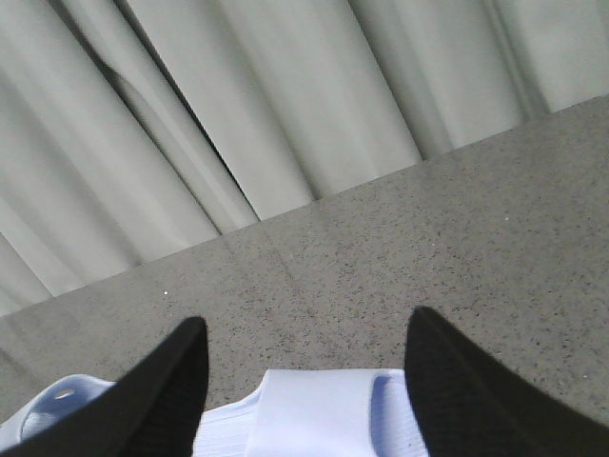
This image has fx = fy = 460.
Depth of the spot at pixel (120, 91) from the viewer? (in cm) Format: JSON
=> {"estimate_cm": 68.6}
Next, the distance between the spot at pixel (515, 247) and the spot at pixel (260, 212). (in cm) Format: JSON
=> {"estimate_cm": 40.8}
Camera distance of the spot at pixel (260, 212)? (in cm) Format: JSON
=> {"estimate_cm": 73.3}
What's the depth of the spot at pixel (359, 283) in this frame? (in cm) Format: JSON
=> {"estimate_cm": 48.1}
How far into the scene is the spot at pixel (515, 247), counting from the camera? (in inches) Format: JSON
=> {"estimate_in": 16.6}
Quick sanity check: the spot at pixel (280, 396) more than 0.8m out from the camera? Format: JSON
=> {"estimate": false}
